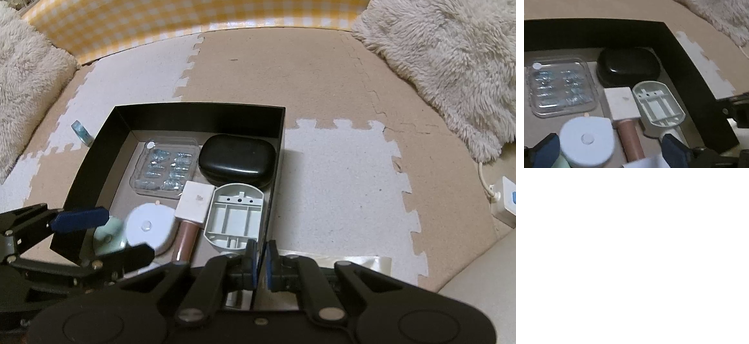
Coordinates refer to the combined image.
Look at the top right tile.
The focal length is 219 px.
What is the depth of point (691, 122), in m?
0.233
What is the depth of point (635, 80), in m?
0.253
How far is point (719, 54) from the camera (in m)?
0.395
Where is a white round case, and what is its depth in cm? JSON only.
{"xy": [587, 141], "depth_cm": 19.4}
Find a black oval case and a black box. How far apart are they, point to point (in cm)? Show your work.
Black oval case: at (628, 66), depth: about 25.1 cm
Black box: at (581, 31), depth: about 23.9 cm
Difference in the image plane: about 6.6 cm
Depth difference = 25.1 - 23.9 = 1.2 cm
Straight-line distance = sqrt(difference in the image plane^2 + depth difference^2) = sqrt(6.6^2 + 1.2^2) = 6.7 cm
